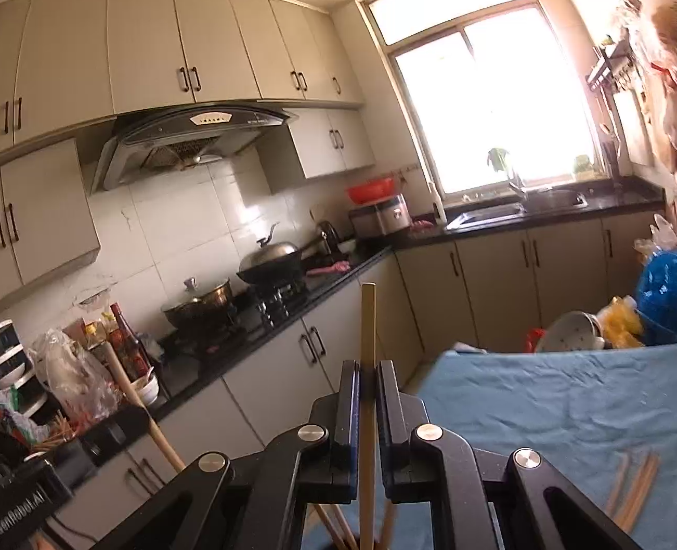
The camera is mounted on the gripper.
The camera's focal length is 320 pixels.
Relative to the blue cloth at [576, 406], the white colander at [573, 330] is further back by 0.36 m.
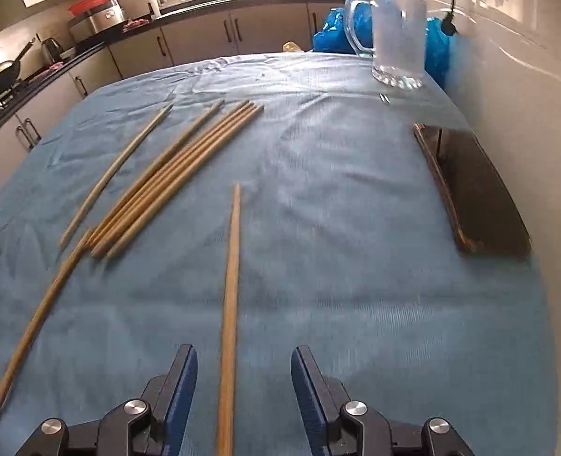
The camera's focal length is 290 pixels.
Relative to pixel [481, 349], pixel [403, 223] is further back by 0.07 m.
